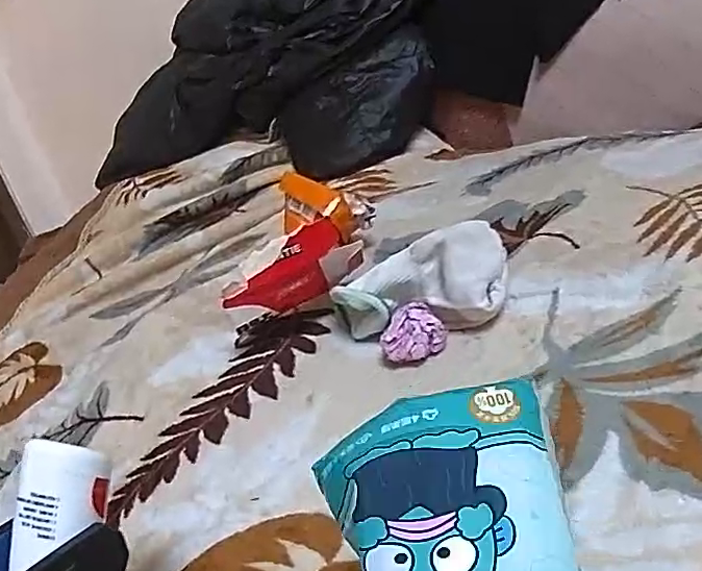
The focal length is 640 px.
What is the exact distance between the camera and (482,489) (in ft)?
0.355

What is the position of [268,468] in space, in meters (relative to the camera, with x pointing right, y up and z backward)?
(-0.042, -0.086, -0.299)

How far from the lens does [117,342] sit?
496mm

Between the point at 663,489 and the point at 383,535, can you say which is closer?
the point at 383,535

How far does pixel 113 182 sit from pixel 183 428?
0.604m

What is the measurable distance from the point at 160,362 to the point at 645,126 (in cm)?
51.2

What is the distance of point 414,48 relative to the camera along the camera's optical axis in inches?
25.18

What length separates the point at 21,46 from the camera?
1.090m

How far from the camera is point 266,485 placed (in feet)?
0.944

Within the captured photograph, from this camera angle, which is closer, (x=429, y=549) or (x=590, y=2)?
(x=429, y=549)

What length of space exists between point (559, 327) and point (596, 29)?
1.391ft

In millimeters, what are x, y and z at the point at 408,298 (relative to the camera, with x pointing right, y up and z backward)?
(31, -7, -345)

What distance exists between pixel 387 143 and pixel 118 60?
2.262ft

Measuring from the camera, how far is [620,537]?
0.641ft

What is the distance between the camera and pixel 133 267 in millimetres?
594

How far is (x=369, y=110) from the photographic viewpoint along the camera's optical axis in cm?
63.4

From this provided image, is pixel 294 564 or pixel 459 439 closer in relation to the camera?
pixel 459 439

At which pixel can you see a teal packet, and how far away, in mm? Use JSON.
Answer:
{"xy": [466, 552], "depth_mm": 99}
